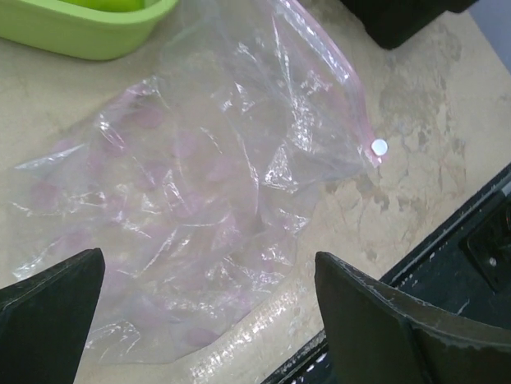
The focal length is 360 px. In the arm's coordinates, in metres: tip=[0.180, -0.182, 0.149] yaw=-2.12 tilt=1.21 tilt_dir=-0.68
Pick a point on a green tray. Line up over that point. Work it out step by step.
Green tray: at (57, 26)
Going straight down, the gripper lands at: (153, 288)
Offset right in the picture ≈ -0.089 m
Offset up in the picture ≈ 0.167 m
Picture right, in the arm's axes = (cos(yaw), sin(yaw)) = (cos(-2.12), sin(-2.12)) = (-0.522, -0.853)
Picture up, in the arm's axes = (-sin(yaw), cos(yaw)) = (0.853, -0.522)
Move = offset right · picture right + offset up · picture up = -0.089 · (-0.522, -0.853) + 0.167 · (0.853, -0.522) = (0.189, -0.011) m
Goal = tip + move = (0.180, -0.182) + (0.189, -0.011) = (0.369, -0.193) m
Length of the move = √(0.189² + (-0.011)²) = 0.189 m
Lined up to begin with (within 0.02 m)? 0.189 ≥ 0.02, so no
